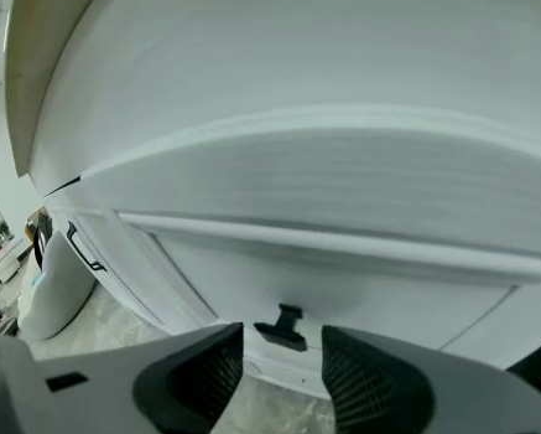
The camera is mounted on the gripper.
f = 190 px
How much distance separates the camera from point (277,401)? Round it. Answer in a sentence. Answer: The camera is 39 centimetres from point (277,401).
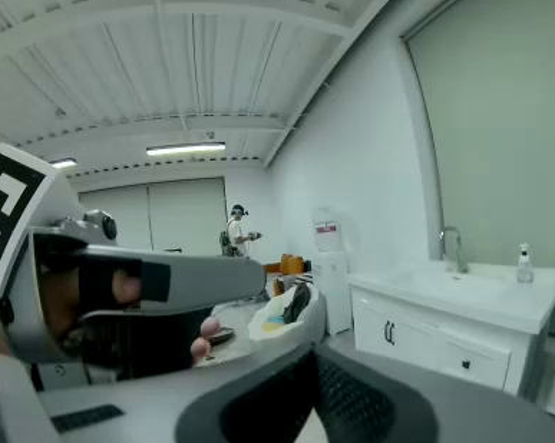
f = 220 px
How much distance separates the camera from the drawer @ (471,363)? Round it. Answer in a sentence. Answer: The camera is 48 centimetres from the drawer @ (471,363).
